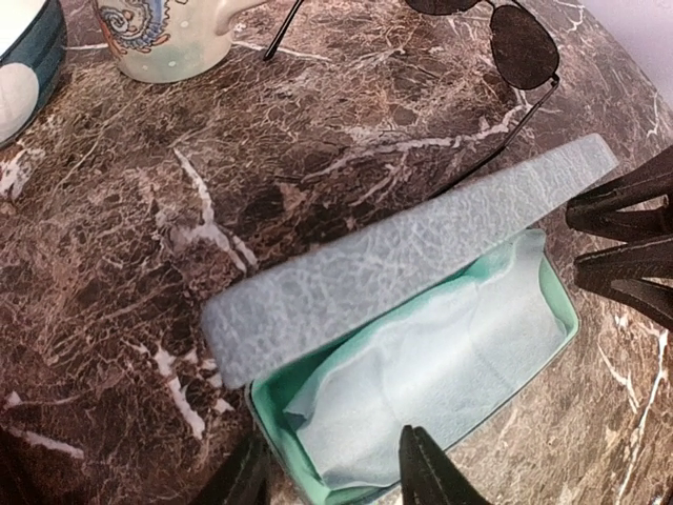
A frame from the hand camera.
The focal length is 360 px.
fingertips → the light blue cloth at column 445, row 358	7.3 cm
